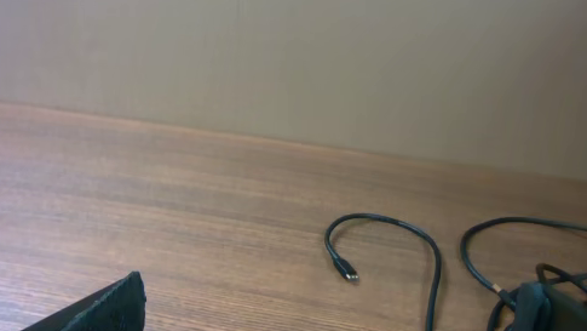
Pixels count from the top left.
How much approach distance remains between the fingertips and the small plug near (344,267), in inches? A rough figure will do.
9 inches
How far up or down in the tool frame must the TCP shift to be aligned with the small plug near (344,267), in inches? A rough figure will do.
7 inches down
